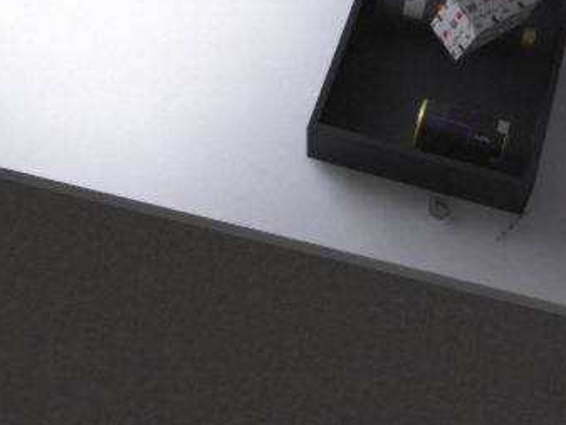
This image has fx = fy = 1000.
Prompt: Can you estimate how far pixel (534, 59) is from the can @ (462, 133)? Answer in a sentence.
Response: The Euclidean distance from the can @ (462, 133) to pixel (534, 59) measures 0.22 m.

Prompt: The box @ (486, 9) closer than 2.6 m to the lens?
Response: yep

Prompt: Is the gap between the camera and the can @ (462, 133) smaller than 3 m?
Response: yep

Prompt: In this picture, how far from the camera is pixel (514, 2)? Answer in a sentence.
Response: The distance between the camera and pixel (514, 2) comes out to 1.31 m.

Prompt: Find the distance between pixel (553, 84) and the camera. Answer in a sentence.
Response: The depth of pixel (553, 84) is 1.31 m.

Prompt: In the actual world, the box @ (486, 9) is how far from pixel (553, 84)? Answer in a sentence.
Response: As the crow flies, the box @ (486, 9) to pixel (553, 84) is 0.14 m.

